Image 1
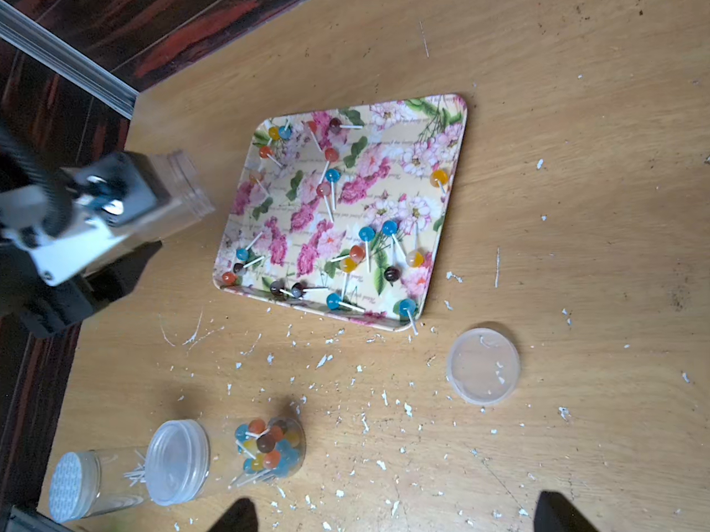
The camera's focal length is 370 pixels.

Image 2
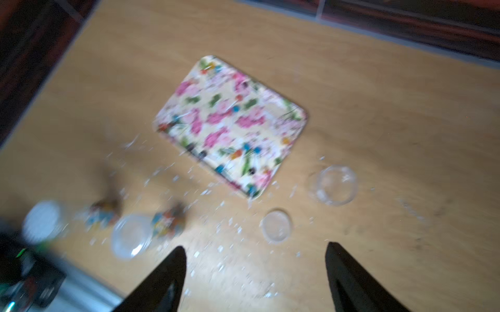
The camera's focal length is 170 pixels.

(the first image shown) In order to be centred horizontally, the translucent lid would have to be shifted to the right.
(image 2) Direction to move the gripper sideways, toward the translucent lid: left.
